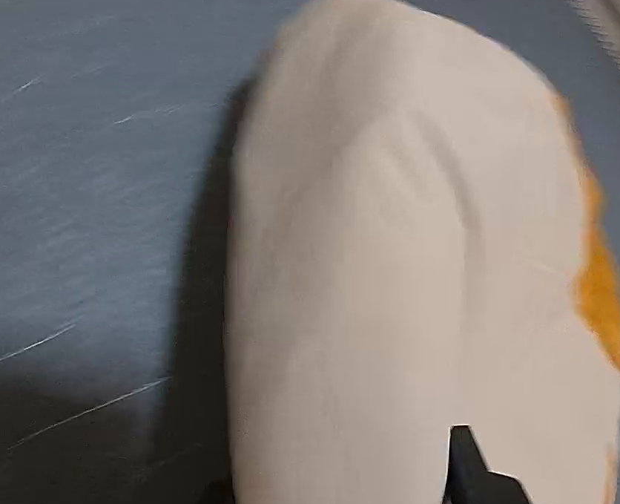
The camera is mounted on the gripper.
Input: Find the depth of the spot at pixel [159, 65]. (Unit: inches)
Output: About 8.2 inches.
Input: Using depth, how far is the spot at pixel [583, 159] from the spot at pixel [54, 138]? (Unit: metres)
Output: About 0.604 metres.
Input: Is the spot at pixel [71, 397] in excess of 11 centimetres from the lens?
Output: Yes.
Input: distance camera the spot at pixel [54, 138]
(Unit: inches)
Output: About 6.6 inches.
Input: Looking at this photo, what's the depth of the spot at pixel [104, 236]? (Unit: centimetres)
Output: About 16.9 centimetres.
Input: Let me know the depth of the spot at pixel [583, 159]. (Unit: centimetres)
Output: About 53.3 centimetres.
